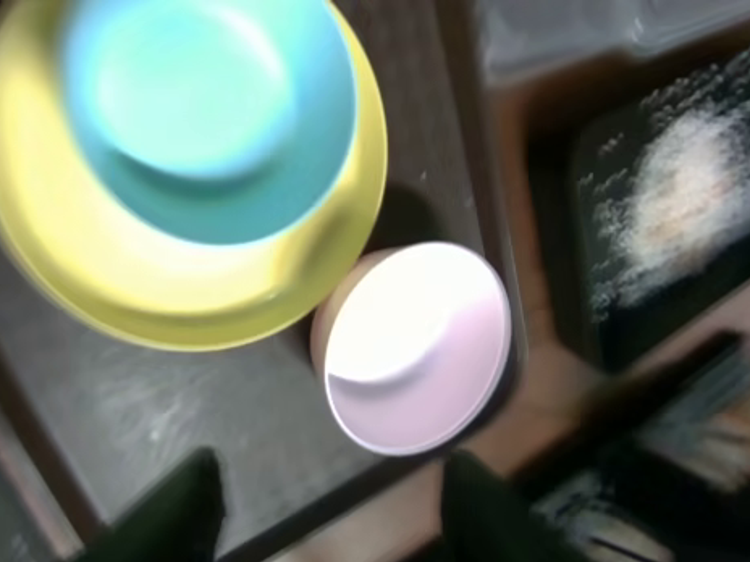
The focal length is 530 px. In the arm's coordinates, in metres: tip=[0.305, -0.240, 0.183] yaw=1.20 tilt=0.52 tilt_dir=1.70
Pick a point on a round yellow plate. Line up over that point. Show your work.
Round yellow plate: at (180, 296)
Where the gripper would land: (154, 285)
Offset right in the picture ≈ 0.012 m
Offset up in the picture ≈ -0.006 m
Picture right, in the arm's axes = (cos(yaw), sin(yaw)) = (cos(1.20), sin(1.20)) = (0.362, 0.932)
Picture up, in the arm's axes = (-sin(yaw), cos(yaw)) = (-0.932, 0.362)
Move = offset right × picture right + offset up × picture up = 0.012 × (0.362, 0.932) + (-0.006) × (-0.932, 0.362) = (0.010, 0.009) m
Goal = tip + move = (0.305, -0.240) + (0.010, 0.009) = (0.315, -0.231) m
Length of the move = √(0.010² + 0.009²) = 0.013 m
Lined up to begin with (within 0.02 m)? 0.013 < 0.02, so yes
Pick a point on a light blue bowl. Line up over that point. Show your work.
Light blue bowl: at (212, 105)
Where the gripper would land: (154, 285)
Offset right in the picture ≈ 0.031 m
Offset up in the picture ≈ 0.086 m
Picture right, in the arm's axes = (cos(yaw), sin(yaw)) = (cos(1.20), sin(1.20)) = (0.362, 0.932)
Picture up, in the arm's axes = (-sin(yaw), cos(yaw)) = (-0.932, 0.362)
Move = offset right × picture right + offset up × picture up = 0.031 × (0.362, 0.932) + 0.086 × (-0.932, 0.362) = (-0.069, 0.060) m
Goal = tip + move = (0.305, -0.240) + (-0.069, 0.060) = (0.236, -0.180) m
Length of the move = √((-0.069)² + 0.060²) = 0.091 m
Lined up to begin with (within 0.02 m)? 0.091 ≥ 0.02, so no
